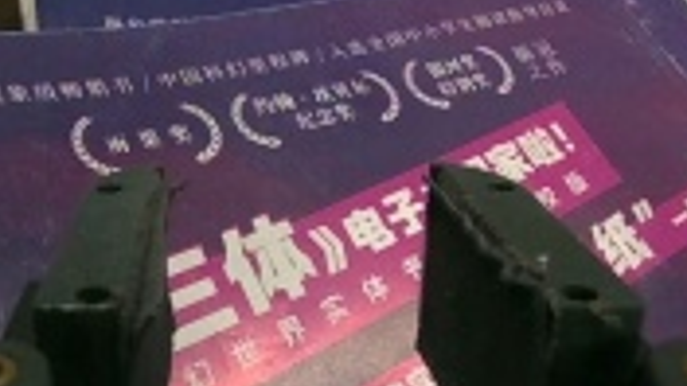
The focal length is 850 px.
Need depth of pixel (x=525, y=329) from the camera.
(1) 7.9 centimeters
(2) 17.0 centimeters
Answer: 1
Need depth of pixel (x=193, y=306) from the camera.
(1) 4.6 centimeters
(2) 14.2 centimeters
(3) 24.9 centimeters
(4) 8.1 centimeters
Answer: 2
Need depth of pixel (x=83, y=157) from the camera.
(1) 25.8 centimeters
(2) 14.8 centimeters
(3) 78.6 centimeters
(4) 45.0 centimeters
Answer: 2
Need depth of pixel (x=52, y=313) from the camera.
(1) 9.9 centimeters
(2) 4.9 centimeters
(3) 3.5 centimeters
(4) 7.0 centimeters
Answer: 4
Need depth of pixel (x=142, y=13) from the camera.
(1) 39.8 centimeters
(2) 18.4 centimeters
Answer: 2
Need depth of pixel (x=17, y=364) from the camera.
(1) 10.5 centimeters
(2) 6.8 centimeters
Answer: 2
